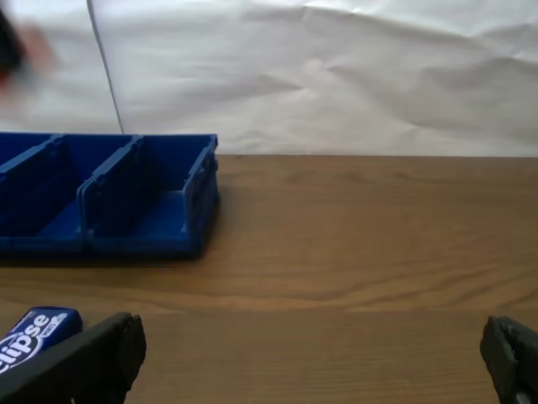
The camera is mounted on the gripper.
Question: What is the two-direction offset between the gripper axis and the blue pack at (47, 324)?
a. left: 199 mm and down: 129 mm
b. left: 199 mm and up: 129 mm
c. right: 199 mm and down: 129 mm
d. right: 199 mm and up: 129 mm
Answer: a

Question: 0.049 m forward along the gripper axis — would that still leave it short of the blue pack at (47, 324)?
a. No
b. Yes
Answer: b

